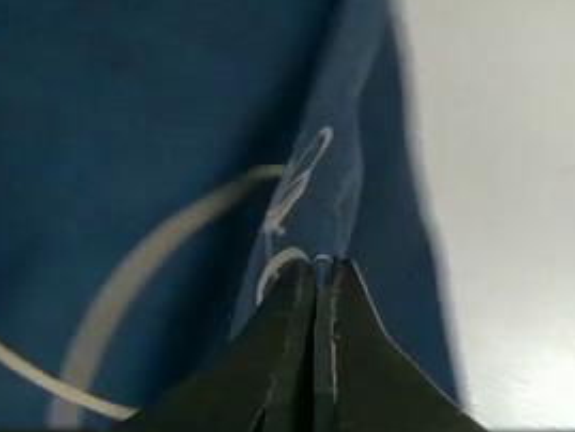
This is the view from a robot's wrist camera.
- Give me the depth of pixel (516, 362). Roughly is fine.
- 18 inches.
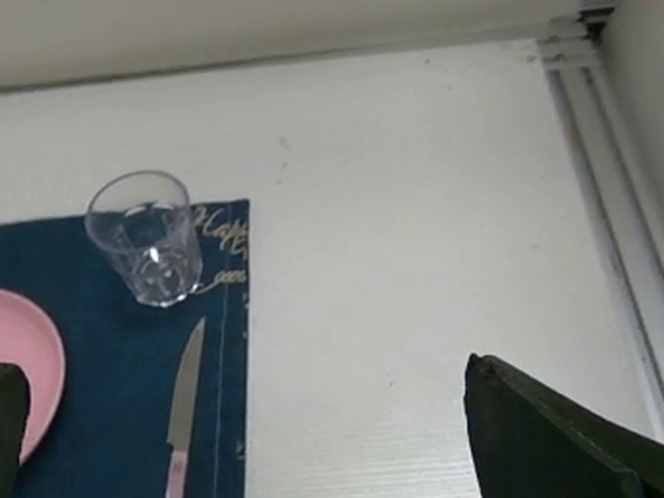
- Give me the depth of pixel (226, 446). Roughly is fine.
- 22 inches.
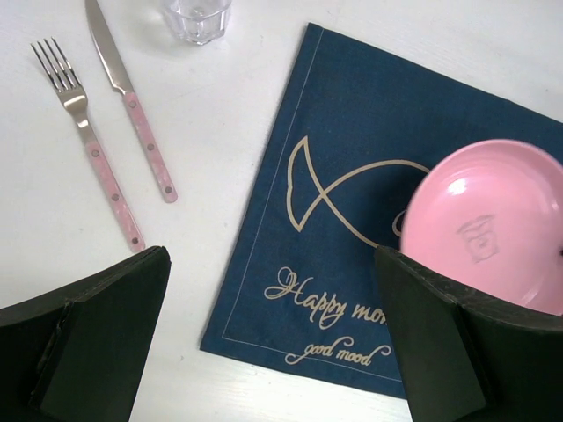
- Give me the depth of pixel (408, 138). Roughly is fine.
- 15 inches.
